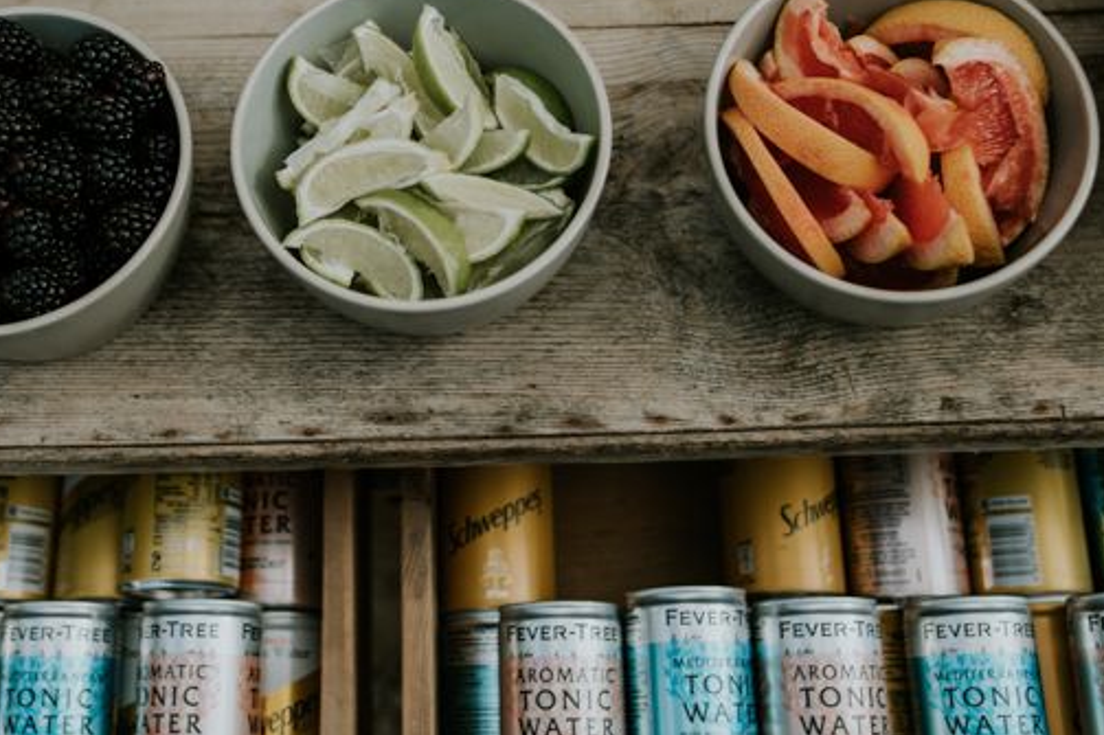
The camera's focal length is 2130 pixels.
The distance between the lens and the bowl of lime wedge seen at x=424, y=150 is 31.3 inches.
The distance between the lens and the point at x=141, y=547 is 34.0 inches.
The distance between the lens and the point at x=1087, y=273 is 32.9 inches.
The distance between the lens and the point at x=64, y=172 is 30.4 inches.
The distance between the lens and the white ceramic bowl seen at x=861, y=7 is 33.7 inches.
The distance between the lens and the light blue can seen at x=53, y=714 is 32.3 inches.
